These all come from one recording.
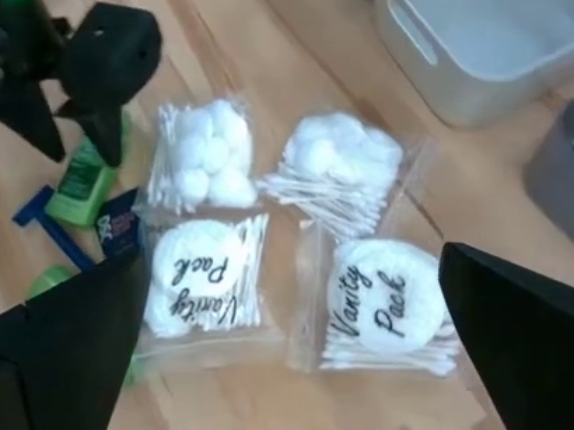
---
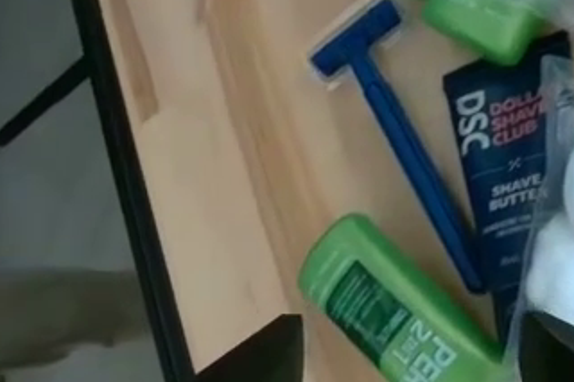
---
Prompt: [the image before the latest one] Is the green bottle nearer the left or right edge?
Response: Left.

